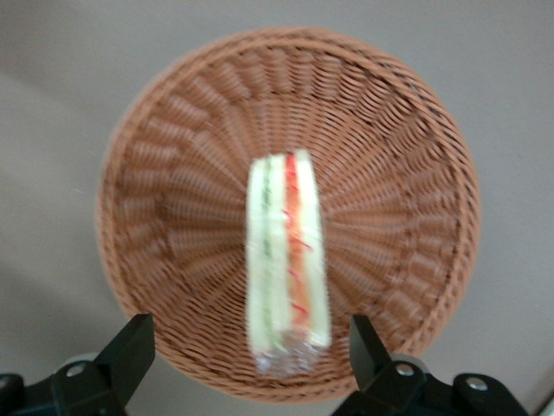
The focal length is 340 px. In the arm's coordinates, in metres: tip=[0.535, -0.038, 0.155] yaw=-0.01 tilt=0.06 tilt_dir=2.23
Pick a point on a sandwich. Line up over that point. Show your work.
Sandwich: at (287, 259)
Spot straight below the gripper: (261, 288)
Error right in the picture ≈ 0.016 m
Error up in the picture ≈ 0.015 m
Picture right, in the arm's axes = (cos(yaw), sin(yaw)) = (cos(-0.01), sin(-0.01)) = (1.000, -0.010)
Picture up, in the arm's axes = (-sin(yaw), cos(yaw)) = (0.010, 1.000)
Move = error right * picture right + error up * picture up = 0.016 * (1.000, -0.010) + 0.015 * (0.010, 1.000) = (0.016, 0.015) m
New position = tip + move = (0.535, -0.038) + (0.016, 0.015) = (0.551, -0.023) m
Distance to move = sqrt(0.016^2 + 0.015^2) = 0.022 m
Lined up before the move (within 0.02 m)? 0.022 >= 0.02, so no
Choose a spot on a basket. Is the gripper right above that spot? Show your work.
Basket: at (173, 173)
Spot straight below the gripper: (261, 288)
Error right in the picture ≈ -0.085 m
Error up in the picture ≈ 0.071 m
Picture right, in the arm's axes = (cos(yaw), sin(yaw)) = (cos(-0.01), sin(-0.01)) = (1.000, -0.010)
Picture up, in the arm's axes = (-sin(yaw), cos(yaw)) = (0.010, 1.000)
Move = error right * picture right + error up * picture up = -0.085 * (1.000, -0.010) + 0.071 * (0.010, 1.000) = (-0.084, 0.072) m
New position = tip + move = (0.535, -0.038) + (-0.084, 0.072) = (0.451, 0.034) m
Distance to move = sqrt((-0.084)^2 + 0.072^2) = 0.111 m
Lined up (within 0.02 m)? 0.111 >= 0.02, so no
